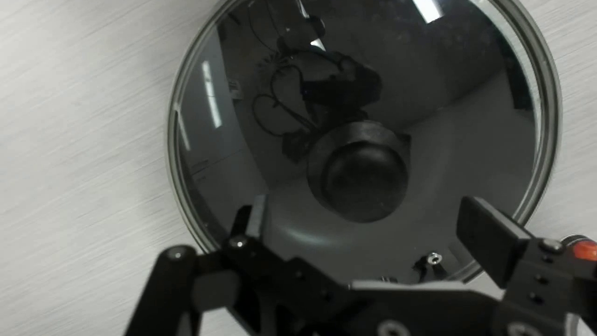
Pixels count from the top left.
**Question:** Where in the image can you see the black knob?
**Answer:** (366,181)

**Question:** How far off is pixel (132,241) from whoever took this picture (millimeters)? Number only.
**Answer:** 383

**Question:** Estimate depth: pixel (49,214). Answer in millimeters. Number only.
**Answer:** 376

